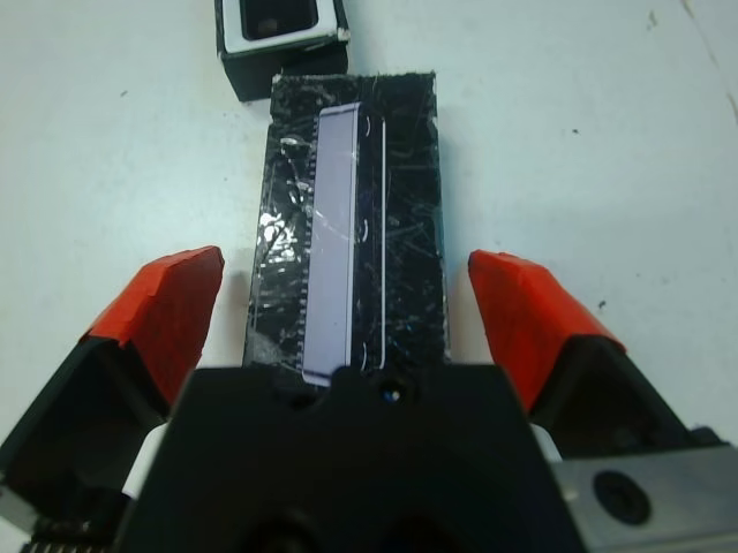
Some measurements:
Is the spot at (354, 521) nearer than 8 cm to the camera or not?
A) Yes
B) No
A

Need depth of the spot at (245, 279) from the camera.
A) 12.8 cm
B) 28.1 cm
A

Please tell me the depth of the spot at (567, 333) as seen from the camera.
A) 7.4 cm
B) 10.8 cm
A

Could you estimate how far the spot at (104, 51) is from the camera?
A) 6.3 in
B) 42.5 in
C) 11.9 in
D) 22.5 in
A

